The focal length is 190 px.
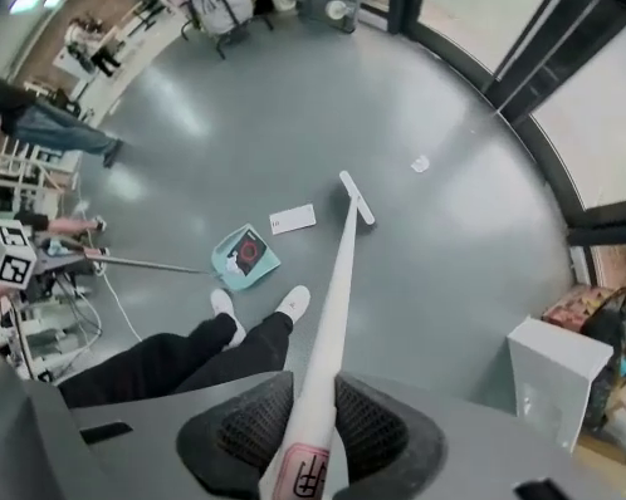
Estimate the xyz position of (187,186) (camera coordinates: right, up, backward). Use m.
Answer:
(-0.716, 0.385, -0.976)

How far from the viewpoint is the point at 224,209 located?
926 mm

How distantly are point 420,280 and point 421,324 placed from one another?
20.5 centimetres

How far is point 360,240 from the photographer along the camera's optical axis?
0.82m

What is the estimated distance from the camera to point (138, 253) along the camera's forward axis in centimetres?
102.6

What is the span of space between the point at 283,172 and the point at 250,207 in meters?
0.23

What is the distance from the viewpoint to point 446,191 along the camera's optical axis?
2.518ft

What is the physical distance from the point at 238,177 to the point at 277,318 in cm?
72.1

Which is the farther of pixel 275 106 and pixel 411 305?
pixel 275 106

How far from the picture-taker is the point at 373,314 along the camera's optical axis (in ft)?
2.58

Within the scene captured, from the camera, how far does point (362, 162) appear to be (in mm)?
834

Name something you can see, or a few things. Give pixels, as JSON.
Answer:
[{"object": "white broom handle", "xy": [306, 457]}]

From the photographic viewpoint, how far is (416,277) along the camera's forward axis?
76.8 centimetres

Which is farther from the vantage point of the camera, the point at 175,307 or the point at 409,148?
the point at 175,307

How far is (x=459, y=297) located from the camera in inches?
28.72

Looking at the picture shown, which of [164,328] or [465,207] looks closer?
[465,207]

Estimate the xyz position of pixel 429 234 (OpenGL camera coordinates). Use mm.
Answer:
(514, 81, -771)

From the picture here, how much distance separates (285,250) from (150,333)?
3.771 feet
